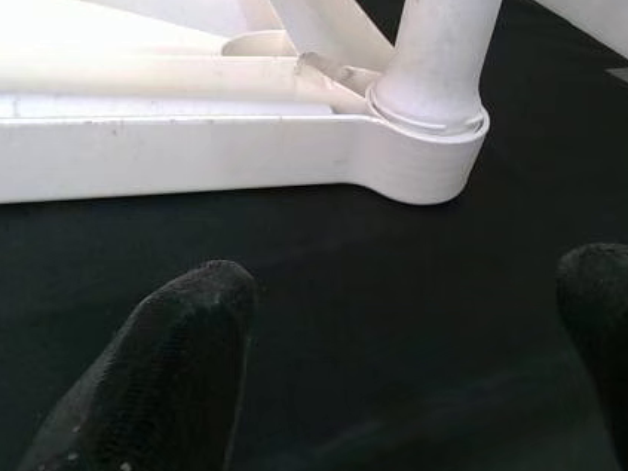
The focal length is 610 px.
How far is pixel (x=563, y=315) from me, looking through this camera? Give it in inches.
The distance from the camera to pixel (x=563, y=315) is 3.9 inches.
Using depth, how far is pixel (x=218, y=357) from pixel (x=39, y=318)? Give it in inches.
Pixel (x=39, y=318) lies at a distance from pixel (x=218, y=357) of about 6.8 inches.
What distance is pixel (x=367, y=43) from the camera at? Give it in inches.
The distance between the lens and pixel (x=367, y=43) is 13.6 inches.
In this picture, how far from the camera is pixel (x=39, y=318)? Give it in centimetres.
Pixel (x=39, y=318) lies at roughly 23.3 centimetres from the camera.
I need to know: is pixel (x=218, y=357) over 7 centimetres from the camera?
yes
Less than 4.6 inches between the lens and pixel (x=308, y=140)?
no
